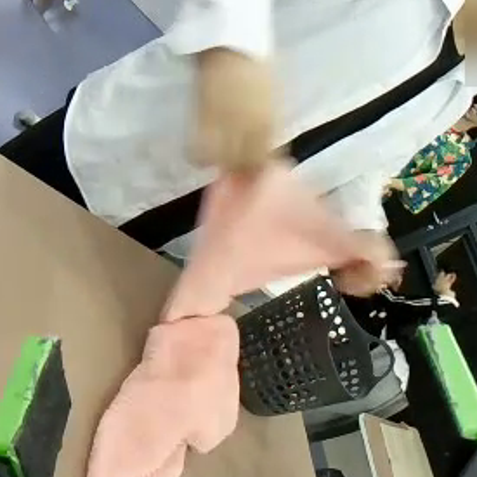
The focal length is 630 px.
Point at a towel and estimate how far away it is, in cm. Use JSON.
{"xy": [182, 401], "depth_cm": 75.6}
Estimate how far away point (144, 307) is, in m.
0.924
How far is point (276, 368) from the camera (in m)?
1.022
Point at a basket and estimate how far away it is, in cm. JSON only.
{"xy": [306, 358], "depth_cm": 99.7}
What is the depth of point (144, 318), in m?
0.912
